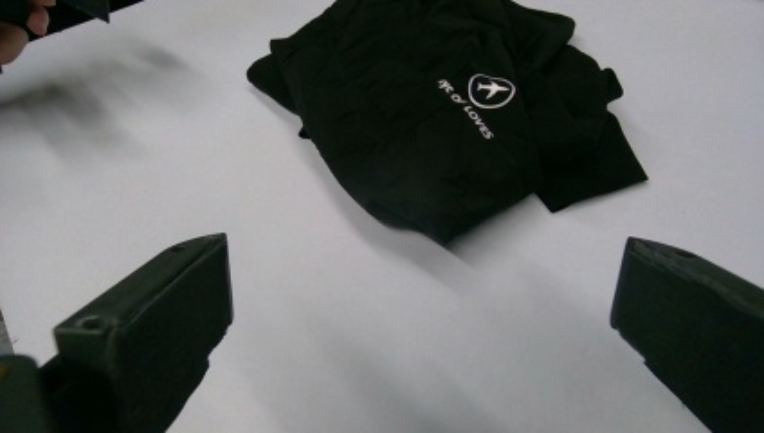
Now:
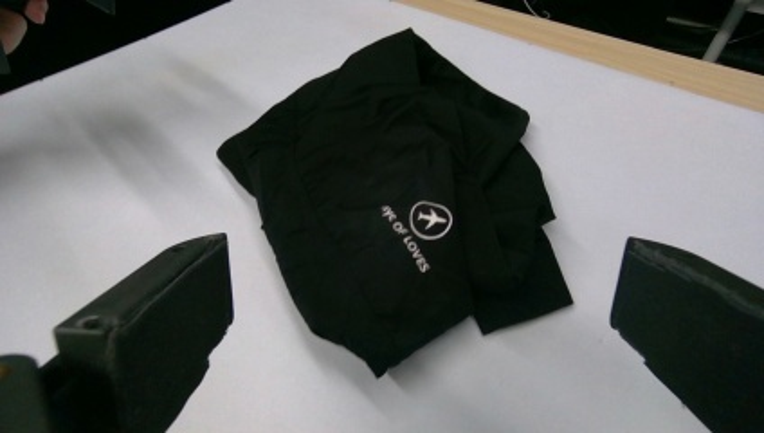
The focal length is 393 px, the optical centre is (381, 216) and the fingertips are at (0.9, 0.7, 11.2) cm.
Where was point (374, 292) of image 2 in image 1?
[435, 158]
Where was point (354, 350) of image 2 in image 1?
[417, 218]
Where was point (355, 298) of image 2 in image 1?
[415, 166]
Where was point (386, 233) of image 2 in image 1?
[444, 104]
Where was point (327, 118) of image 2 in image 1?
[369, 11]
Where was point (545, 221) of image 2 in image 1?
[613, 97]
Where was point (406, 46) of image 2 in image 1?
out of view
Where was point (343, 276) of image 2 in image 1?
[399, 149]
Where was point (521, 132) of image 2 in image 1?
[570, 32]
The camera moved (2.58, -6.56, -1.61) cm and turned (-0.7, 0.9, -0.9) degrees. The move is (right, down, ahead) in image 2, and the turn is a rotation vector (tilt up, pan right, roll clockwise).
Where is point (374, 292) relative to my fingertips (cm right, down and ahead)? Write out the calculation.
In image 1: (435, 158)
Lens distortion: small
Corrected for the turn = (435, 158) rotated by (0.7, -0.9, 0.9) degrees = (430, 154)
Disparity in y = 154 - 292 = -138 px
Pixels from centre = 154 - 216 = -62 px
Depth = (focal length * move down - pixels from centre * move ahead) / disparity = (393 * (-6.56) - (-62) * (-1.61)) / (-138) = (-2578.08 - 99.82) / (-138) = -2677.9 / (-138) = 19.4 cm
Right of the camera = (x - centre x) * depth / focal length = (374 - 381) * 19.4 / 393 = -0.3 cm
Down from the camera = (y - centre y) * depth / focal length = (292 - 216) * 19.4 / 393 = 3.8 cm
From the fingertips = (right, down, depth) - fingertips = (-0.3, 3.8, 19.4) - (0.9, 0.7, 11.2) = (-1.2, 3.1, 8.2) cm
Is that point where the fingertips would close? no
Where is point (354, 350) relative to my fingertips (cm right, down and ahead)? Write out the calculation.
In image 1: (417, 218)
Lens distortion: small
Corrected for the turn = (417, 218) rotated by (0.7, -0.9, 0.9) degrees = (411, 214)
Disparity in y = 214 - 350 = -136 px
Pixels from centre = 214 - 216 = -2 px
Depth = (focal length * move down - pixels from centre * move ahead) / disparity = (393 * (-6.56) - (-2) * (-1.61)) / (-136) = (-2578.08 - 3.22) / (-136) = -2581.3 / (-136) = 19.0 cm
Right of the camera = (x - centre x) * depth / focal length = (354 - 381) * 19.0 / 393 = -1.3 cm
Down from the camera = (y - centre y) * depth / focal length = (350 - 216) * 19.0 / 393 = 6.5 cm
From the fingertips = (right, down, depth) - fingertips = (-1.3, 6.5, 19.0) - (0.9, 0.7, 11.2) = (-2.2, 5.8, 7.8) cm
Is that point where the fingertips would close? no
